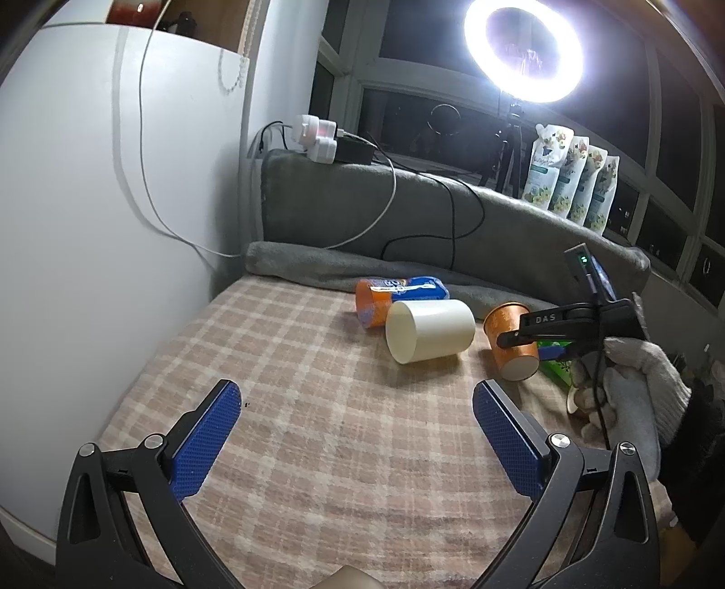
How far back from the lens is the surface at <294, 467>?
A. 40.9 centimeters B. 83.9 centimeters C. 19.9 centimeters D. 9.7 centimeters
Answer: C
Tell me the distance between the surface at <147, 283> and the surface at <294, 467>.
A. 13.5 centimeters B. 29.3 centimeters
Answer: B
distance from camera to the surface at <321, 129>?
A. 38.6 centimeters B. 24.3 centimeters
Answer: A
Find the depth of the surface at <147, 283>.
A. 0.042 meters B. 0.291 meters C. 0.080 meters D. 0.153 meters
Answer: B
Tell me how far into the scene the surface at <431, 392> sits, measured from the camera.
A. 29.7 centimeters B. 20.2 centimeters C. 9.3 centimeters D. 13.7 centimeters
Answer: A
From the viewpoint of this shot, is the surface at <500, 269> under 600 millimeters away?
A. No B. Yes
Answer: B
